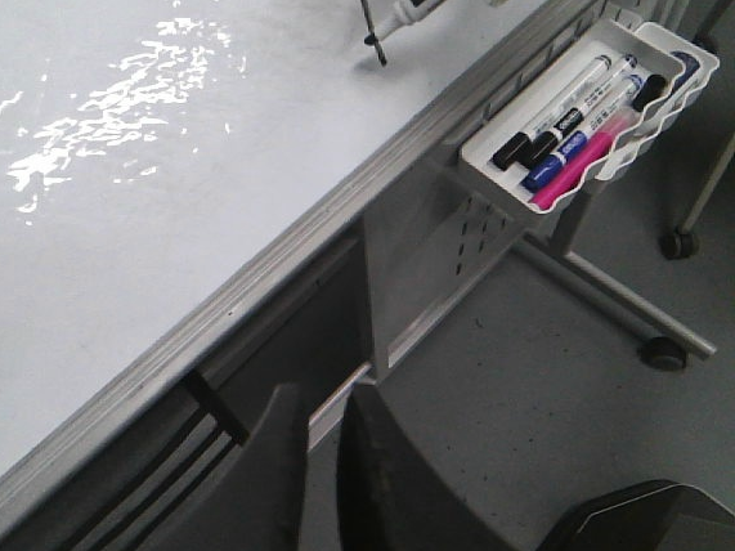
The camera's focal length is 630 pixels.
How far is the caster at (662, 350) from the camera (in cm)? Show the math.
Real size ≈ 5.9 cm
Endpoints: (662, 336), (662, 371)
Size in the image = 371 - 336 = 35 px
Depth = focal length × real size / size in the image = 630 × 5.9 / 35 = 106.2 cm
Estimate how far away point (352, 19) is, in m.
0.308
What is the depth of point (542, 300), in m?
1.164
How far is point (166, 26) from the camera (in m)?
0.267
